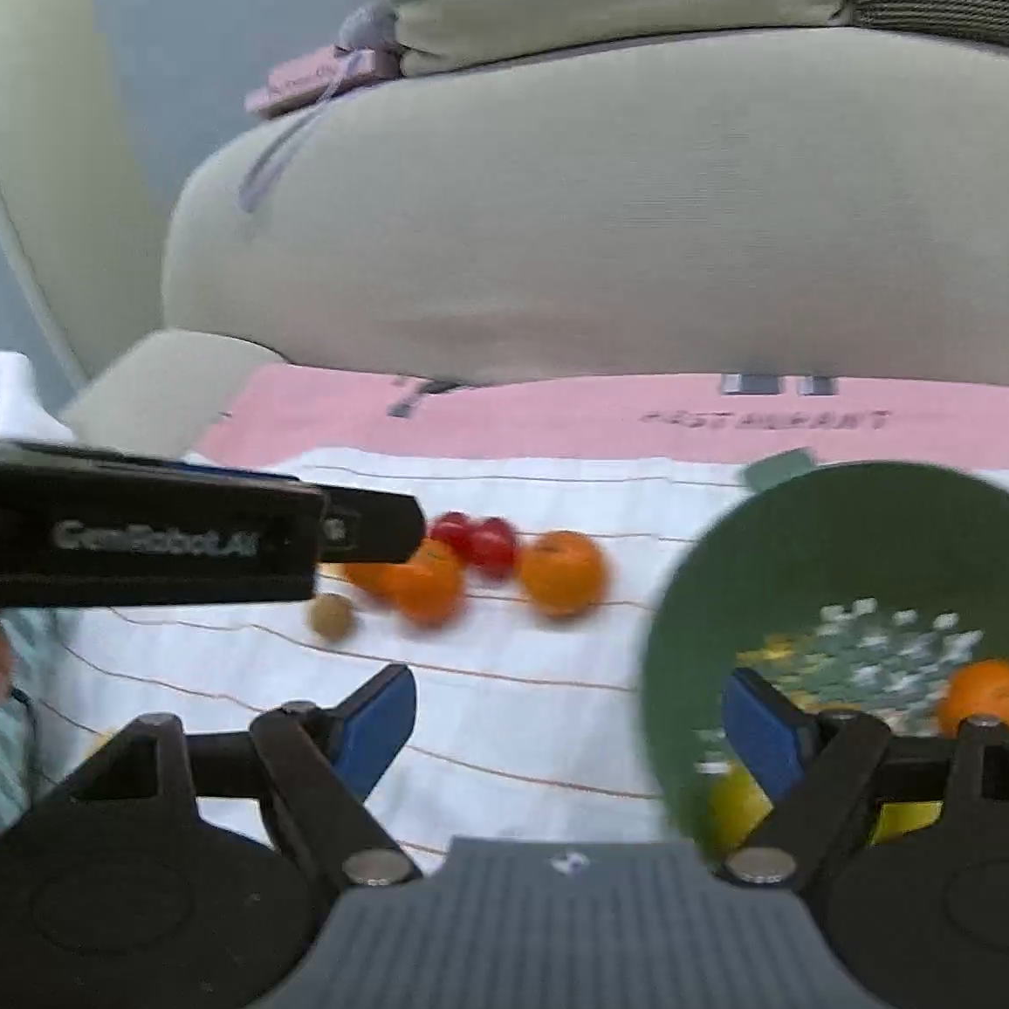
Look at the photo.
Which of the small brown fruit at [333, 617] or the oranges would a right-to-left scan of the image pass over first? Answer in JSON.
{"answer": "the oranges"}
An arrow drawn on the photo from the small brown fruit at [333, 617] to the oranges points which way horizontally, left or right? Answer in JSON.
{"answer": "right"}
